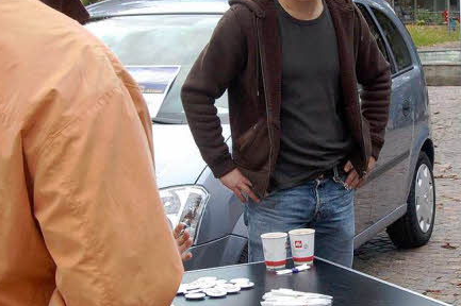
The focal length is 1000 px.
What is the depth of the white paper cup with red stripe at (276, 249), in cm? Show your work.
Endpoints: (274, 232), (274, 270)
True size ≈ 15.1 cm
Apparent size = 270 - 232 = 38 px
Distance from the camera = focal length × true size / apparent size = 1000 × 15.1 / 38 = 397.4 cm
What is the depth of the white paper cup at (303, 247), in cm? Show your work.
Endpoints: (302, 228), (302, 264)
True size ≈ 14.3 cm
Apparent size = 264 - 228 = 36 px
Distance from the camera = focal length × true size / apparent size = 1000 × 14.3 / 36 = 397.2 cm
